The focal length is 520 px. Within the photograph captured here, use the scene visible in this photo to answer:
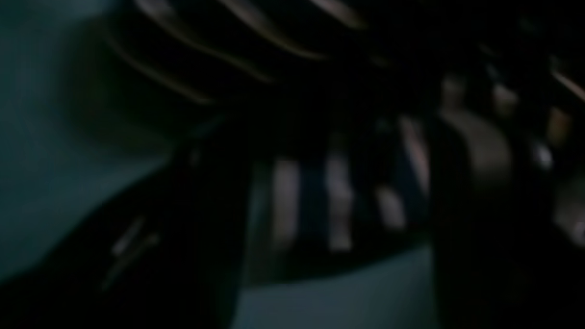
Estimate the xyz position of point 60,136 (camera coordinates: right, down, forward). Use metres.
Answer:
(-0.114, -0.013, 0.280)

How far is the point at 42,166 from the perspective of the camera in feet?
0.893

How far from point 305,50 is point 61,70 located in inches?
5.13

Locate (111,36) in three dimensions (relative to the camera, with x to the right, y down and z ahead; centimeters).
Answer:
(-9.4, -6.7, 29.9)

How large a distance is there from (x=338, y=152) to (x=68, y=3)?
0.180 metres

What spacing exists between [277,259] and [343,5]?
0.440 ft

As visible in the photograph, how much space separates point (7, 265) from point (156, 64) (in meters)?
0.120

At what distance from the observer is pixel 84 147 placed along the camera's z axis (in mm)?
276

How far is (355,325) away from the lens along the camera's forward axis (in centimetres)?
23.0

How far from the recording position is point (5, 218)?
260 mm

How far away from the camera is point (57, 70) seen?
0.299 metres

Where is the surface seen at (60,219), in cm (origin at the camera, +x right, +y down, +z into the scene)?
(-10.7, 2.7, 25.9)

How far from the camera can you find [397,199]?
0.250m

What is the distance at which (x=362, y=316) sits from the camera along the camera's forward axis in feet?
0.761

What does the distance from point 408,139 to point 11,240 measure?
0.632 feet

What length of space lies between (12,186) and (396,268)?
18.7 cm

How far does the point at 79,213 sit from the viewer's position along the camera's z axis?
26.0 cm

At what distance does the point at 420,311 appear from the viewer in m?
0.231
